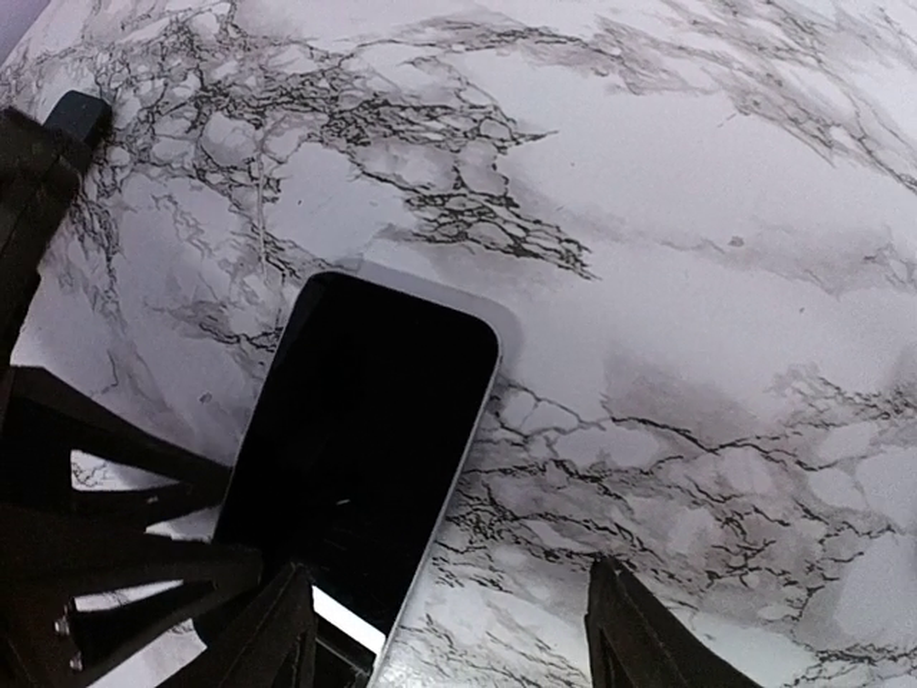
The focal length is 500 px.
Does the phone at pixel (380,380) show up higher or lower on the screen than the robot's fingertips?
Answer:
Higher.
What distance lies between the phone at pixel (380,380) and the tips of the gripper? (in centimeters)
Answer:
7.6 centimeters.
